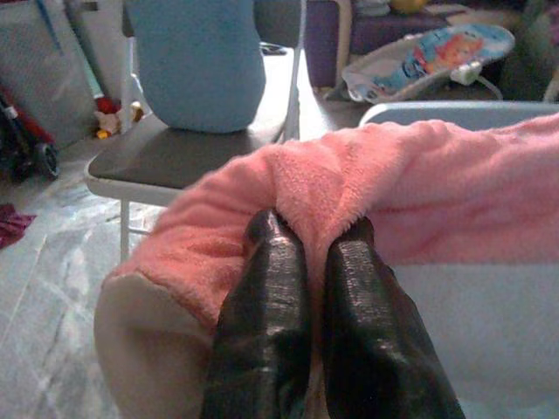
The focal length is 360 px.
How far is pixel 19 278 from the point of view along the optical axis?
3.214 ft

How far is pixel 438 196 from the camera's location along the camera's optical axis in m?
0.103

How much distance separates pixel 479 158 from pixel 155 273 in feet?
0.318

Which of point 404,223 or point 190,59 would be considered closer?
point 404,223

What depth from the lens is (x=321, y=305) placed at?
0.074 metres

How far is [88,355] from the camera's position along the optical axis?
83.5 cm

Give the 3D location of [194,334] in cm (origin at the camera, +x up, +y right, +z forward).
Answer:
(-2.8, -2.0, 8.1)

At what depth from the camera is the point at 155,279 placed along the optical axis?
81 millimetres

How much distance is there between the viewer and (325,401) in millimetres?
70

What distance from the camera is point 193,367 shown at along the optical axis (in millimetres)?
83

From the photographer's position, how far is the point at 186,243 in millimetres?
95

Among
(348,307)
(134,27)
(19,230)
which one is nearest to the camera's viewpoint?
(348,307)

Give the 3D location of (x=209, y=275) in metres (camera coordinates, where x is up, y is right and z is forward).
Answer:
(-0.015, -0.018, 0.085)

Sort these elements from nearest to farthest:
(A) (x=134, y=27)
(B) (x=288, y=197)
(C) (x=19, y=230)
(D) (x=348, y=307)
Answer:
(D) (x=348, y=307) < (B) (x=288, y=197) < (A) (x=134, y=27) < (C) (x=19, y=230)

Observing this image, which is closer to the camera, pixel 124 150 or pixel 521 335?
pixel 521 335

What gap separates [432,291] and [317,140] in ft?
0.189

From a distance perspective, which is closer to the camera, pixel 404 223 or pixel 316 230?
pixel 316 230

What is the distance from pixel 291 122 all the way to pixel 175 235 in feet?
2.360

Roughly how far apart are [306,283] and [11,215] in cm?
140.5

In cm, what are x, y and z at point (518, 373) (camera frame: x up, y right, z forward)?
(-4.8, 7.0, 10.6)

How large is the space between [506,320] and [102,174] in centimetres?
71.8

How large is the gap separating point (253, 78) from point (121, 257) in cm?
54.9

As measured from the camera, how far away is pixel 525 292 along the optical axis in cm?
10.2
